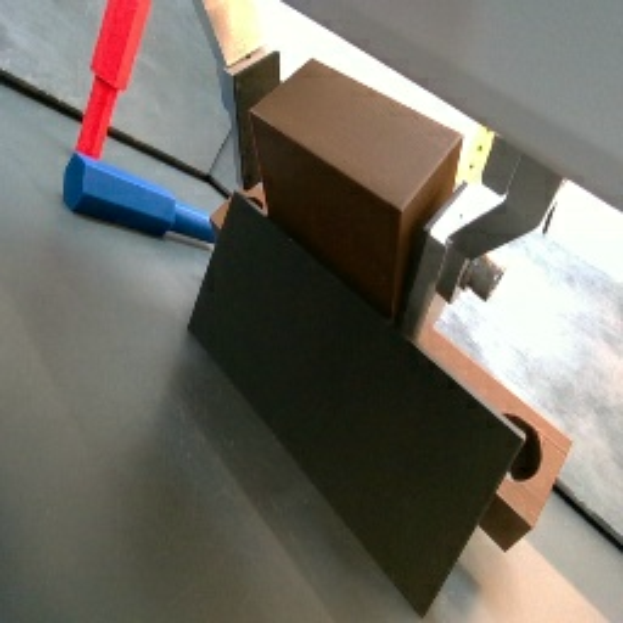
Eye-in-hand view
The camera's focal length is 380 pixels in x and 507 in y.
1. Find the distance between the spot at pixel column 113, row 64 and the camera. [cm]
24.6 centimetres
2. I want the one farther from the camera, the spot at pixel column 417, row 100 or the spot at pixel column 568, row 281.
the spot at pixel column 417, row 100
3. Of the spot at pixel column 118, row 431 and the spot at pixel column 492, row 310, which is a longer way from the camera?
the spot at pixel column 492, row 310
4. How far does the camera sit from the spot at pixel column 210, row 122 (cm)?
49.6 centimetres
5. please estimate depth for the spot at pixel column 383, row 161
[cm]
10.5 centimetres
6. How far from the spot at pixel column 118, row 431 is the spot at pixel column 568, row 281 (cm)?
41.8 centimetres
